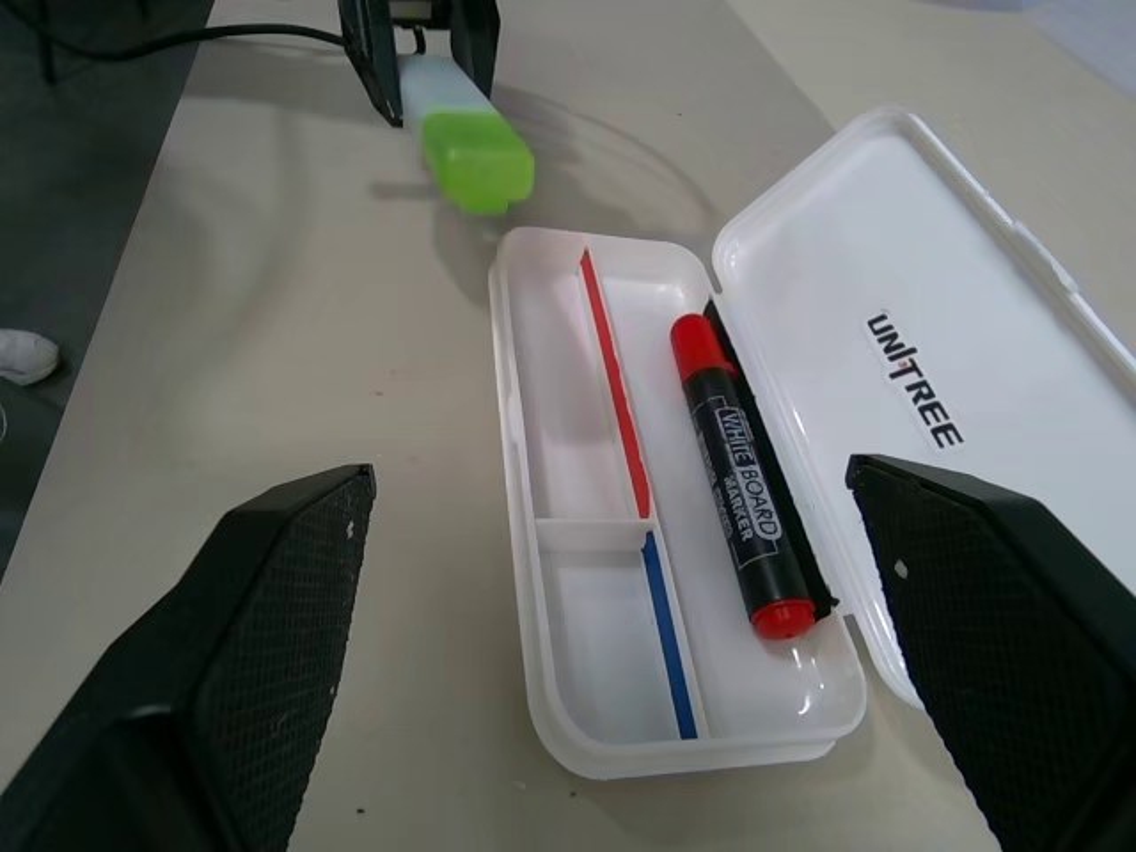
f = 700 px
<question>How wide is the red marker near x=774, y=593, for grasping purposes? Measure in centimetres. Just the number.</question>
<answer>1.6</answer>
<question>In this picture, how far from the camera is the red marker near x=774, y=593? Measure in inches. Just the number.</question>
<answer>7.8</answer>
